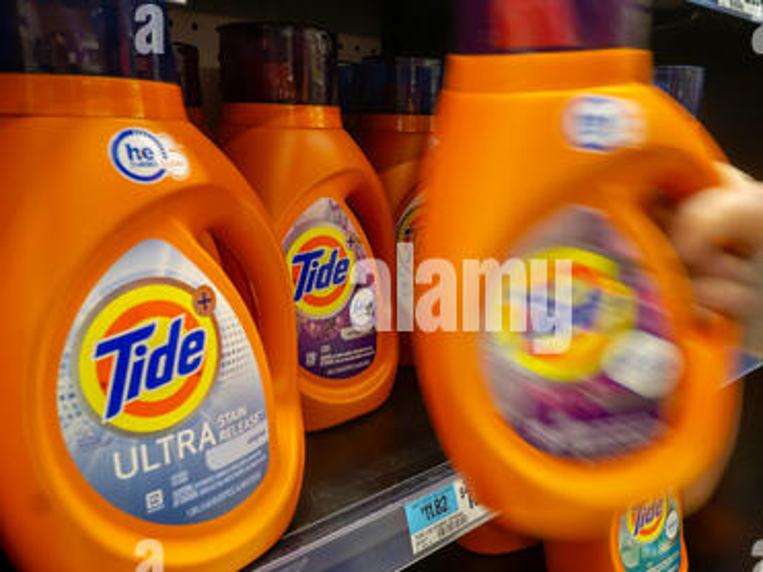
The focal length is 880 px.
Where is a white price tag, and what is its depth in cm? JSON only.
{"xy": [441, 515], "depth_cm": 51.3}
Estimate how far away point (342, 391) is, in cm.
57.7
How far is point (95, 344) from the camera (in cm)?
39.9
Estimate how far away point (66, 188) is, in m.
0.384
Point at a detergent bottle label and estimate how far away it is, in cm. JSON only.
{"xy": [163, 391], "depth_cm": 42.1}
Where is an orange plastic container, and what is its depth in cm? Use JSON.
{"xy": [313, 212], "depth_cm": 54.0}
